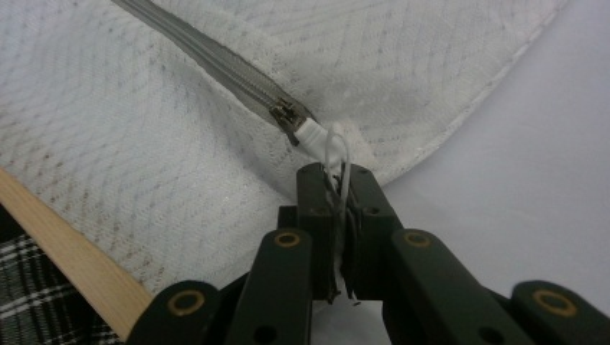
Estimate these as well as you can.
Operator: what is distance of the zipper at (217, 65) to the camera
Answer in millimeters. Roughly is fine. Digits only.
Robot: 133
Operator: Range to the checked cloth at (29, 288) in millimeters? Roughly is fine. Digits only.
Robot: 166
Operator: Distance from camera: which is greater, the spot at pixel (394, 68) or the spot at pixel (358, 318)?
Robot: spot at pixel (394, 68)
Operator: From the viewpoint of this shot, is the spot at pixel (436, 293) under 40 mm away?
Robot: No
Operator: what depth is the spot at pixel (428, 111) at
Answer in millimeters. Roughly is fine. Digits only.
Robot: 133
